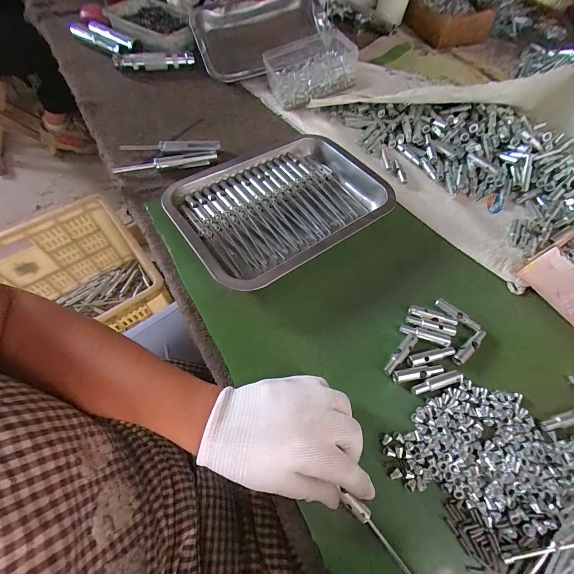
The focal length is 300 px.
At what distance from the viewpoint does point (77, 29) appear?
590 millimetres

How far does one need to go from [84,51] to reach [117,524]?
79.6cm

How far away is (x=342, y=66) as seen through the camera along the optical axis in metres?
0.509

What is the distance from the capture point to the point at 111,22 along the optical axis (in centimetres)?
60.3

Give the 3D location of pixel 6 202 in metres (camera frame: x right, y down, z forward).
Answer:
(-1.084, -0.327, 1.165)

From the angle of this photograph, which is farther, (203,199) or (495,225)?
(495,225)

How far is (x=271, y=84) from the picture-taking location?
544mm

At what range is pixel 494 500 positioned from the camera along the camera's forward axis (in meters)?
0.249

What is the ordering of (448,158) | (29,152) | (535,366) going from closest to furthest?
(535,366)
(448,158)
(29,152)

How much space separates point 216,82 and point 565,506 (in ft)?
2.369

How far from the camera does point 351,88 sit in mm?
528

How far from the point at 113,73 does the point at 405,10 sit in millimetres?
659

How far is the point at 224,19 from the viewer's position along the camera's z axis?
0.599m

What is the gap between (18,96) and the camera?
1.205m

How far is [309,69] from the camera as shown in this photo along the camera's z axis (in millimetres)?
527

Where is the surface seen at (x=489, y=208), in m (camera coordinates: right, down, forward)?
(0.294, -0.114, 0.438)

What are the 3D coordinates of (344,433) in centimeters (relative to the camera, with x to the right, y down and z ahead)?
(4.5, 11.4, 23.5)

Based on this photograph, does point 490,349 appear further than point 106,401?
Yes

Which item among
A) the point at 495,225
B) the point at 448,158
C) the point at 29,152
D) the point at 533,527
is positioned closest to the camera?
the point at 533,527

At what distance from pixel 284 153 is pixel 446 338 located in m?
0.327

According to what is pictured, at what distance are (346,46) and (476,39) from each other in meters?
0.384

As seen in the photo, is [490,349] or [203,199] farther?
[203,199]

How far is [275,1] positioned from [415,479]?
0.820 meters
